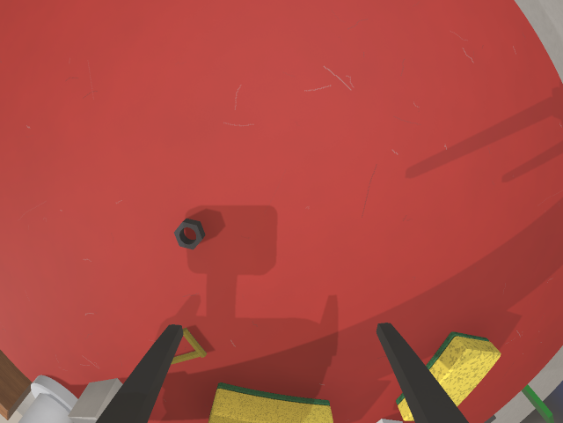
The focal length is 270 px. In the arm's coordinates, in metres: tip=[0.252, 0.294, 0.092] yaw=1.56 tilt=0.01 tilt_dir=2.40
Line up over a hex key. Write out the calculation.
Hex key: pixel (192, 354)
Going straight down, the gripper lands at: (278, 257)
Offset right in the picture ≈ -0.068 m
Offset up in the picture ≈ -0.083 m
Picture right, in the arm's axes = (cos(yaw), sin(yaw)) = (cos(1.56), sin(1.56)) = (0.011, 1.000)
Picture up, in the arm's axes = (-sin(yaw), cos(yaw)) = (-1.000, 0.011)
Move = offset right * picture right + offset up * picture up = -0.068 * (0.011, 1.000) + (-0.083) * (-1.000, 0.011) = (0.082, -0.069) m
Goal = tip + move = (0.252, 0.294) + (0.082, -0.069) = (0.334, 0.225) m
Length of the move = sqrt(0.082^2 + (-0.069)^2) = 0.107 m
Lined up before the move (within 0.02 m)? 0.107 >= 0.02, so no
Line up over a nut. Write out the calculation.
Nut: pixel (185, 239)
Going straight down, the gripper lands at: (278, 257)
Offset right in the picture ≈ -0.058 m
Offset up in the picture ≈ 0.013 m
Picture right, in the arm's axes = (cos(yaw), sin(yaw)) = (cos(1.56), sin(1.56)) = (0.011, 1.000)
Picture up, in the arm's axes = (-sin(yaw), cos(yaw)) = (-1.000, 0.011)
Move = offset right * picture right + offset up * picture up = -0.058 * (0.011, 1.000) + 0.013 * (-1.000, 0.011) = (-0.014, -0.058) m
Goal = tip + move = (0.252, 0.294) + (-0.014, -0.058) = (0.238, 0.236) m
Length of the move = sqrt((-0.014)^2 + (-0.058)^2) = 0.060 m
Lined up before the move (within 0.02 m)? 0.060 >= 0.02, so no
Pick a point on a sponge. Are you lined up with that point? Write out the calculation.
Sponge: pixel (457, 367)
Going straight down, the gripper lands at: (278, 257)
Offset right in the picture ≈ 0.148 m
Offset up in the picture ≈ -0.098 m
Picture right, in the arm's axes = (cos(yaw), sin(yaw)) = (cos(1.56), sin(1.56)) = (0.011, 1.000)
Picture up, in the arm's axes = (-sin(yaw), cos(yaw)) = (-1.000, 0.011)
Move = offset right * picture right + offset up * picture up = 0.148 * (0.011, 1.000) + (-0.098) * (-1.000, 0.011) = (0.100, 0.147) m
Goal = tip + move = (0.252, 0.294) + (0.100, 0.147) = (0.352, 0.441) m
Length of the move = sqrt(0.100^2 + 0.147^2) = 0.178 m
Lined up (within 0.02 m)? 0.178 >= 0.02, so no
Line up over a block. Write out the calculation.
Block: pixel (94, 400)
Going straight down, the gripper lands at: (278, 257)
Offset right in the picture ≈ -0.177 m
Offset up in the picture ≈ -0.146 m
Picture right, in the arm's axes = (cos(yaw), sin(yaw)) = (cos(1.56), sin(1.56)) = (0.011, 1.000)
Picture up, in the arm's axes = (-sin(yaw), cos(yaw)) = (-1.000, 0.011)
Move = offset right * picture right + offset up * picture up = -0.177 * (0.011, 1.000) + (-0.146) * (-1.000, 0.011) = (0.144, -0.179) m
Goal = tip + move = (0.252, 0.294) + (0.144, -0.179) = (0.396, 0.115) m
Length of the move = sqrt(0.144^2 + (-0.179)^2) = 0.230 m
Lined up before the move (within 0.02 m)? 0.230 >= 0.02, so no
